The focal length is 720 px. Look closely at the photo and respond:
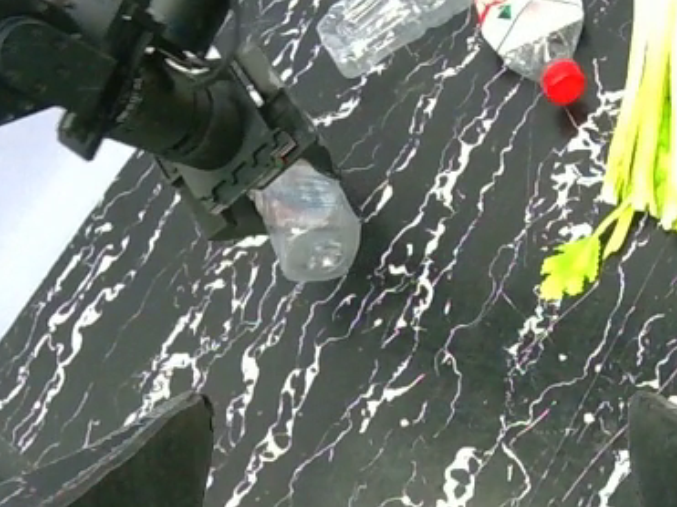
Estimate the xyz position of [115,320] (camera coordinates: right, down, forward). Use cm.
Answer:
(-21.5, 6.7, 72.7)

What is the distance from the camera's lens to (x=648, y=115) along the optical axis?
0.520 metres

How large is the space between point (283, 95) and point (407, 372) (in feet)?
0.730

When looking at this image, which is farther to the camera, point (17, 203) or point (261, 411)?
point (17, 203)

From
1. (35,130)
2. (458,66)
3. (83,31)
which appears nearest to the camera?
(83,31)

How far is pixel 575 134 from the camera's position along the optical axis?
1.886 ft

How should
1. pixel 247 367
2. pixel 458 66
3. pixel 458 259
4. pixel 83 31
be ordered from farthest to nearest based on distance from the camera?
pixel 458 66 > pixel 247 367 > pixel 458 259 > pixel 83 31

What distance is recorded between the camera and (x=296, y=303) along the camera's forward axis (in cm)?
62.7

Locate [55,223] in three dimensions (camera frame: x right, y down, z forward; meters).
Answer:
(-0.305, -0.030, 0.827)

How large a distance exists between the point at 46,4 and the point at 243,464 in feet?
1.158

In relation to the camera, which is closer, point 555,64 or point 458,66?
point 555,64

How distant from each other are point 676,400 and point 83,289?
0.590 meters

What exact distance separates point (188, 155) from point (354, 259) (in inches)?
7.24

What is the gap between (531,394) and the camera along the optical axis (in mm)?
484

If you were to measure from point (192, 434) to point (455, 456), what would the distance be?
0.383 metres

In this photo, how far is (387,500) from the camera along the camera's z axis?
498 mm

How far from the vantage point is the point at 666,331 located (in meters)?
0.459

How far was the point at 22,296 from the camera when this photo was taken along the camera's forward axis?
0.815 metres

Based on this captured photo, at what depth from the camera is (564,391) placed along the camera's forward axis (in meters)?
0.474

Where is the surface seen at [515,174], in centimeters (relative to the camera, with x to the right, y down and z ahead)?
(14.6, -6.5, 58.4)

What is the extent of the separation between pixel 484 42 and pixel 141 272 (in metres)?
0.402

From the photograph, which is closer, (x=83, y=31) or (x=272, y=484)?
(x=83, y=31)

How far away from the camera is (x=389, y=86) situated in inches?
27.78
